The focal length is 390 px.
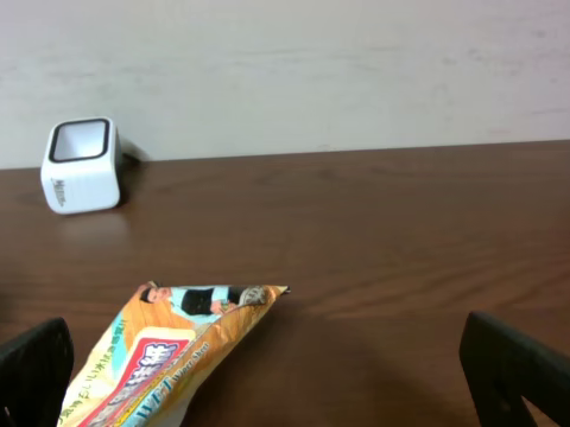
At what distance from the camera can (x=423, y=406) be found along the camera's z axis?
0.248 metres

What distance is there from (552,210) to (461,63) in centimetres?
24.1

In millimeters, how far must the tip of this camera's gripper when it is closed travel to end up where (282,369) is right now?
194

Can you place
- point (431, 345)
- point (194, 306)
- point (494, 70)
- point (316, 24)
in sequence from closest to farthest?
point (194, 306) < point (431, 345) < point (316, 24) < point (494, 70)

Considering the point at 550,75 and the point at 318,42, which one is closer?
the point at 318,42

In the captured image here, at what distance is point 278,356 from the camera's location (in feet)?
0.926

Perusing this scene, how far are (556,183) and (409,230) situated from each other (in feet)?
0.755

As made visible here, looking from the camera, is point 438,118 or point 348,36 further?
point 438,118

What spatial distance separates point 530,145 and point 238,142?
0.444 metres

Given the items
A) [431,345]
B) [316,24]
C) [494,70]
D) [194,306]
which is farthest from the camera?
[494,70]

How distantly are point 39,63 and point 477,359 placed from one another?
0.621 m

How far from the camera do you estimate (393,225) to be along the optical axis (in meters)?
0.426

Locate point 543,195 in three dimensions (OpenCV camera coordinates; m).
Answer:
(0.306, -0.022, 0.475)

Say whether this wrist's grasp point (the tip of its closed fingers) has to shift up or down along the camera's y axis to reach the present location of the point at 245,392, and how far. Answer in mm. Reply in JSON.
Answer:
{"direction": "down", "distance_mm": 86}

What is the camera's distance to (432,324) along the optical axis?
30.6 centimetres

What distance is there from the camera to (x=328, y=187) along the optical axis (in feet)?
1.662

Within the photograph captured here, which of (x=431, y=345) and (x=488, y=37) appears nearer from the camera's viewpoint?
(x=431, y=345)

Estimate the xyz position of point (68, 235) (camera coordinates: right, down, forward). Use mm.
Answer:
(-250, 25, 427)

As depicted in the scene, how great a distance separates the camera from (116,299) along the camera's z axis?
338 millimetres

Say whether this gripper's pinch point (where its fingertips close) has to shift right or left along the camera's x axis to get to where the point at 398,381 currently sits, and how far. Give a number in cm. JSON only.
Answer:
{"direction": "right", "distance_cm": 8.2}

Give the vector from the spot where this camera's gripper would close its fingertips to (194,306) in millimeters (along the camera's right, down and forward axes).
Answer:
(-54, 28, 158)

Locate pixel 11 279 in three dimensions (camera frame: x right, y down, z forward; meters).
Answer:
(-0.272, 0.066, 0.364)

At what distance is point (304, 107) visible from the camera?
57.2 cm

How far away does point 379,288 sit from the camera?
1.124 feet

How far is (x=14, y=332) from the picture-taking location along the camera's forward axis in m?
0.305

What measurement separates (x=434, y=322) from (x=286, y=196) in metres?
0.241

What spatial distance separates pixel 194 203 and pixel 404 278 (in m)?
0.267
